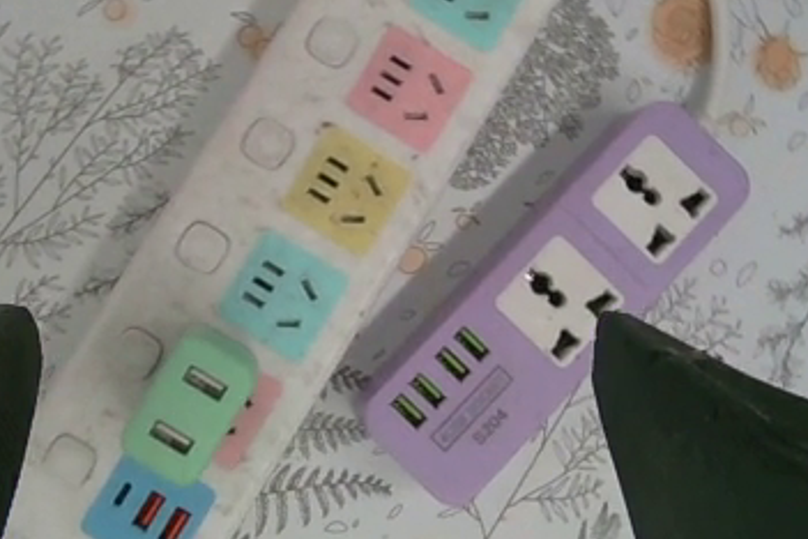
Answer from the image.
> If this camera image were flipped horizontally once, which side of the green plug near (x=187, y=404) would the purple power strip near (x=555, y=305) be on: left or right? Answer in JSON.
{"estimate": "left"}
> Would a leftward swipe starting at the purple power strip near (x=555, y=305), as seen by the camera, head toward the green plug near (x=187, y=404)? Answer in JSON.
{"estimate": "yes"}
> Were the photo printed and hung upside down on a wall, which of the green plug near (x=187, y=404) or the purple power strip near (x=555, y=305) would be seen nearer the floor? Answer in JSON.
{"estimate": "the purple power strip"}
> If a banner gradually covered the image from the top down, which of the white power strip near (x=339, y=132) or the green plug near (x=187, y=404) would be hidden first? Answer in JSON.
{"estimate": "the white power strip"}
